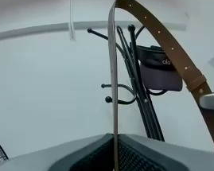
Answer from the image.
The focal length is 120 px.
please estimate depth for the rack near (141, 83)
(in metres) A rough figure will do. 0.40 m.
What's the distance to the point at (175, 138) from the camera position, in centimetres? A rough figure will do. 63 cm.
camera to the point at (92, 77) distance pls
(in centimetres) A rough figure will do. 77 cm.
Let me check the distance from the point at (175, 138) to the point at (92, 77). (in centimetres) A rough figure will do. 64 cm.
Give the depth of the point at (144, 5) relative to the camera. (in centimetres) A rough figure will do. 124 cm.
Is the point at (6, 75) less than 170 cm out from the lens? Yes.
